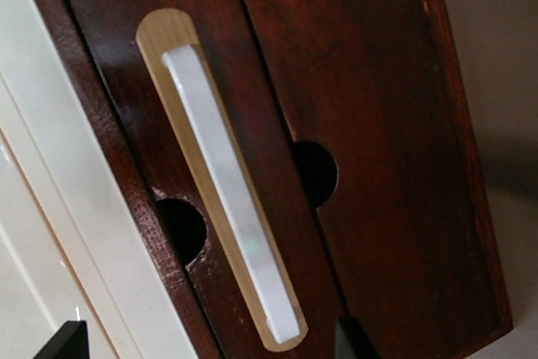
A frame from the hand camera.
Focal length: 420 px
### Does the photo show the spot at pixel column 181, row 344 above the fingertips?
No.

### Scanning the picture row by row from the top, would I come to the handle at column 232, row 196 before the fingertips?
Yes.

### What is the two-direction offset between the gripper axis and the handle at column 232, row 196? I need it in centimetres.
0.8 centimetres to the right / 3.2 centimetres up.

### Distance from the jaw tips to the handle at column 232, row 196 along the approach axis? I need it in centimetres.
4.6 centimetres.

